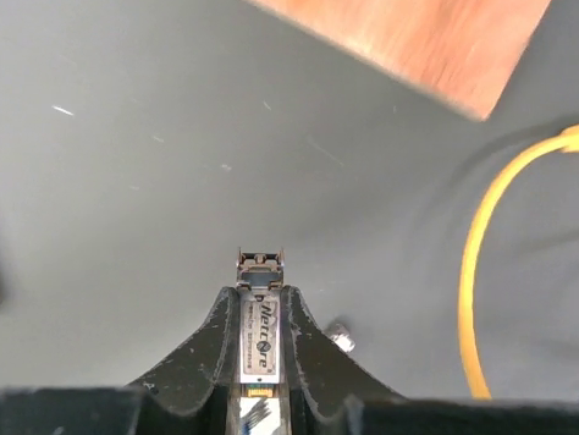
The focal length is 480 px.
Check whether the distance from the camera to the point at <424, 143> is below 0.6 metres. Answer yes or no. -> Yes.
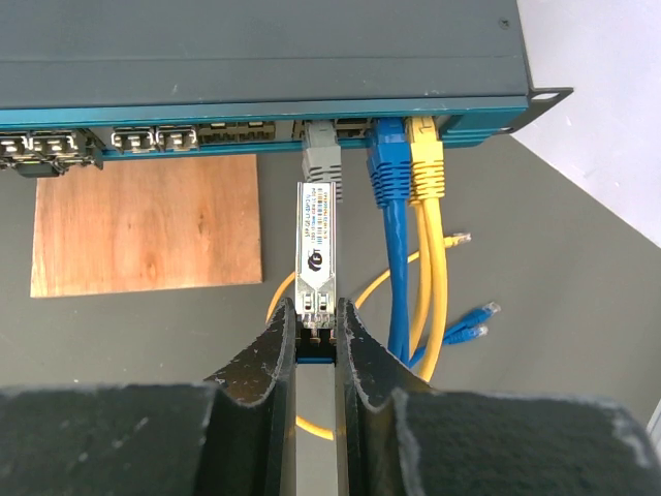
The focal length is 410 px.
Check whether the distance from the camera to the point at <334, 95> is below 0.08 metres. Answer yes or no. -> No.
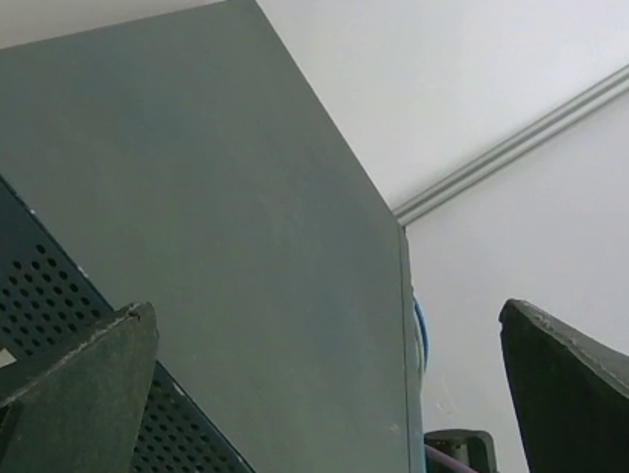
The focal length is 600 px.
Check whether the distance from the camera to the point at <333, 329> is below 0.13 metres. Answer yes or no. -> No.
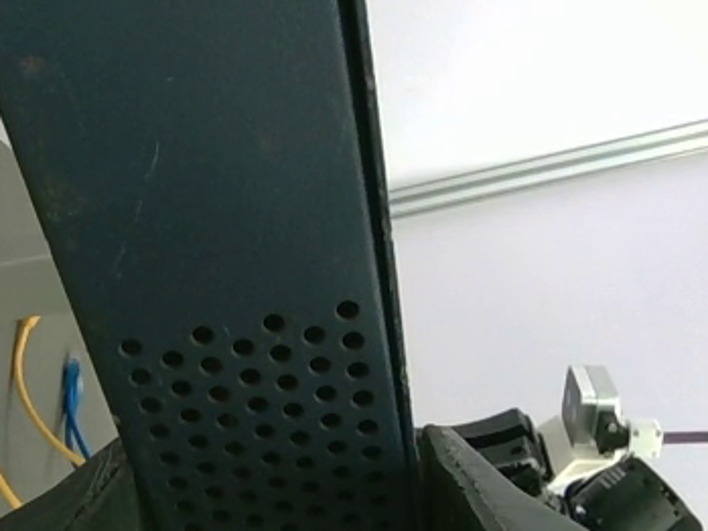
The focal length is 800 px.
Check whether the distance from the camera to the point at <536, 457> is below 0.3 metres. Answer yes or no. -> No.
